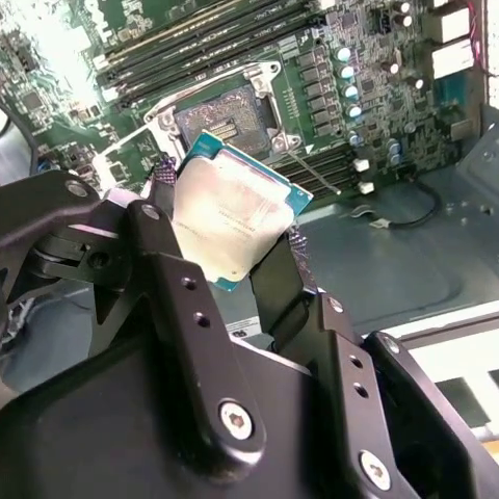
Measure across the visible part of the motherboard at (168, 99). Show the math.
Real span ≈ 32.5 cm
Edges: (3, 99), (465, 99)
Span in pixels = 465 − 3 = 462 px
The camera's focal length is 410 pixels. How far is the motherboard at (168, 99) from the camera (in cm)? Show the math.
Depth = focal length × real span / span in pixels = 410 × 32.5 / 462 = 28.8 cm
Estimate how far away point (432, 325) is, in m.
0.210
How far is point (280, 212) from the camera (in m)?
0.143
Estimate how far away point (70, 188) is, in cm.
10.2
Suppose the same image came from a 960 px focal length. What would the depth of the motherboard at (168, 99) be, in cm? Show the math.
Depth = focal length × real span / span in pixels = 960 × 32.5 / 462 = 67.5 cm
